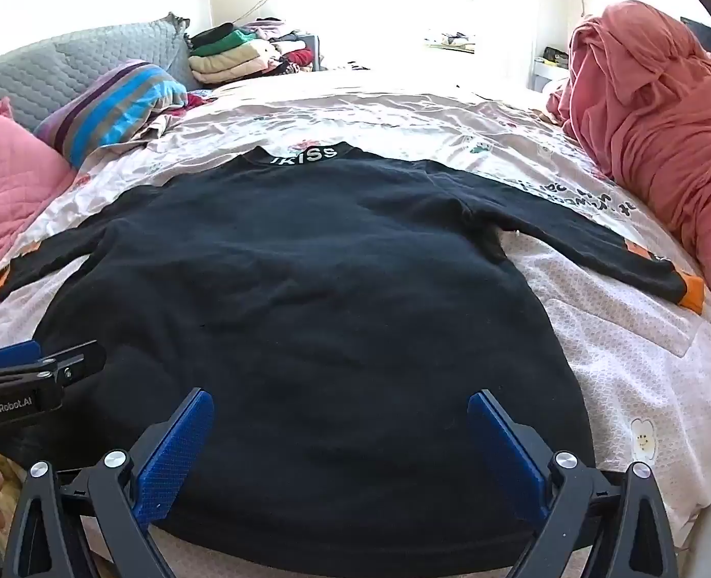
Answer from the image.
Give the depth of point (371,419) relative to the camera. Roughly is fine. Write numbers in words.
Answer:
Fifteen centimetres.
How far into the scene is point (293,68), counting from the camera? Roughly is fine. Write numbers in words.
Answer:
One hundred sixty-three centimetres.
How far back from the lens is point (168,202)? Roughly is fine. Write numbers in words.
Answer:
Thirty-four centimetres.
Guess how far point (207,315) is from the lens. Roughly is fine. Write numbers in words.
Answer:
Twenty centimetres.
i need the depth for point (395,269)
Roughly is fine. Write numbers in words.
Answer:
Twenty-three centimetres.
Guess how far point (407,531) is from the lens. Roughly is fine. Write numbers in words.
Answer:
Eleven centimetres.
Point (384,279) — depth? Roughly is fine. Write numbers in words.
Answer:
Twenty-two centimetres.
